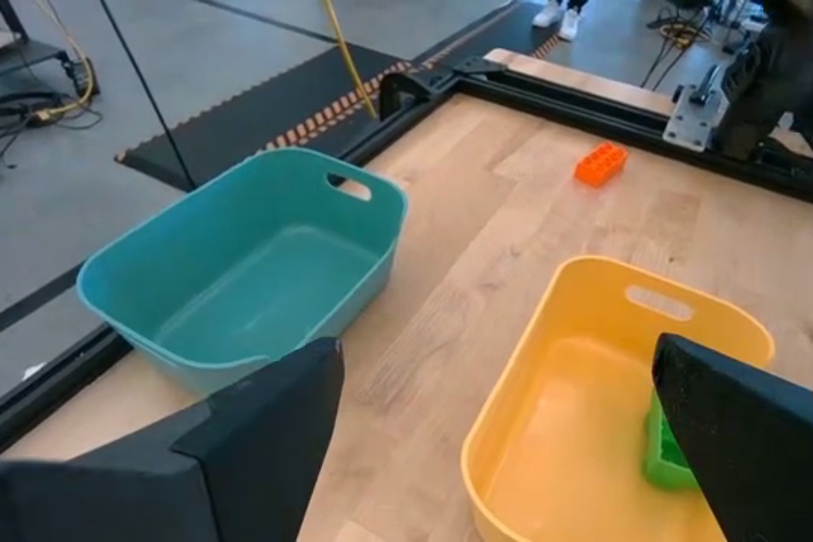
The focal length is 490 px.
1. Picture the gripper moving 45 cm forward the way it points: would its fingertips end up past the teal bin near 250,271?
Yep.
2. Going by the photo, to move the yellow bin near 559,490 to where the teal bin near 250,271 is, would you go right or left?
Left.
